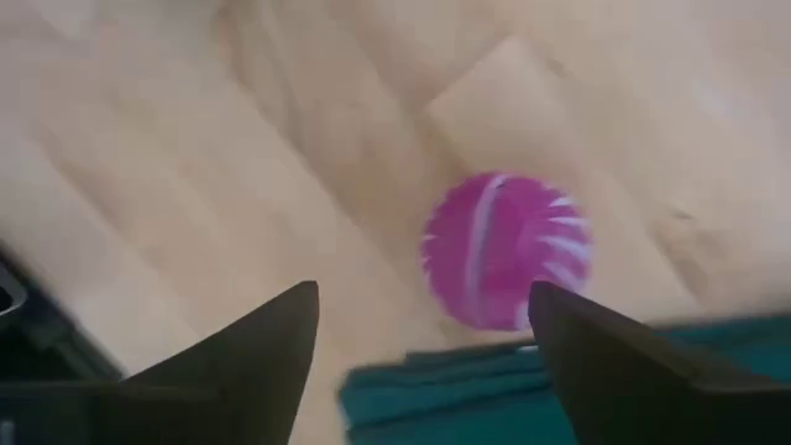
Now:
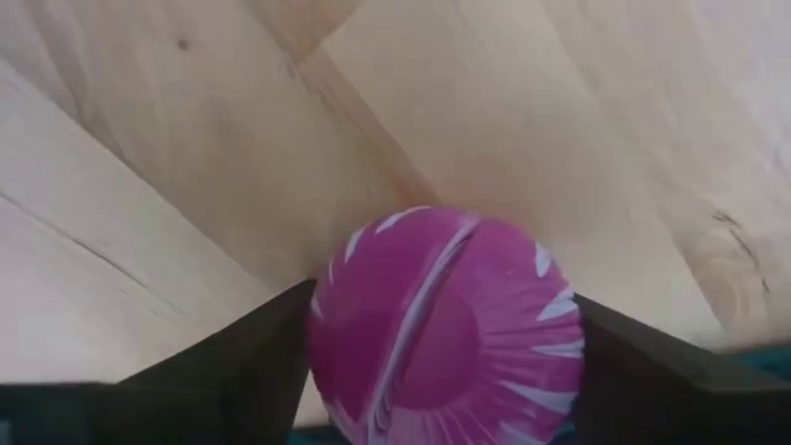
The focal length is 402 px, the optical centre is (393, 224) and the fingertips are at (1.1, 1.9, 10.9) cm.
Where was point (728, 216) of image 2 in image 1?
[685, 215]
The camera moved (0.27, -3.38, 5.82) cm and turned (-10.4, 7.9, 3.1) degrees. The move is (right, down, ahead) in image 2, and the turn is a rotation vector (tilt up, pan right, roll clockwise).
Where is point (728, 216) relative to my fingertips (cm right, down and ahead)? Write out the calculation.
Match in image 1: (685, 215)
Lens distortion: small
With the camera's turn undone = (685, 215) rotated by (10.4, -7.9, -3.1) degrees = (610, 131)
Disparity in x = 610 - 728 = -118 px
Pixels from centre = 610 - 393 = 217 px
Depth = (focal length * move right - pixels from centre * move ahead) / disparity = (402 * 0.27 - 217 * 5.82) / (-118) = (108.54 - 1262.94) / (-118) = -1154.4 / (-118) = 9.8 cm
Right of the camera ~ 8.3 cm
Down from the camera ~ -0.2 cm
Offset = (right, down, depth) - fingertips = (8.3, -0.2, 9.8) - (1.1, 1.9, 10.9) = (7.2, -2.1, -1.1) cm
Between the fingers? no
